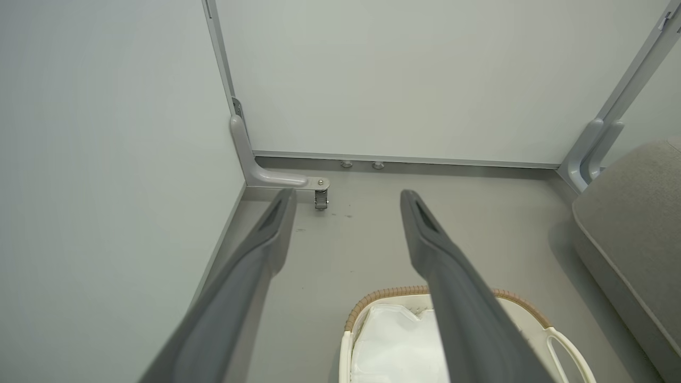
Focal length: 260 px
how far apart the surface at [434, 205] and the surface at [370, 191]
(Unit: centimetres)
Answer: Approx. 18.4 centimetres
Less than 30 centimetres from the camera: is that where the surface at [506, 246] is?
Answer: No
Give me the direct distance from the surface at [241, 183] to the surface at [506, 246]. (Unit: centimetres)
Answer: Approx. 66.3 centimetres
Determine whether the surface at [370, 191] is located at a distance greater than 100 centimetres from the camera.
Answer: No
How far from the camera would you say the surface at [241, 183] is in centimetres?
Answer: Approx. 61.7 centimetres
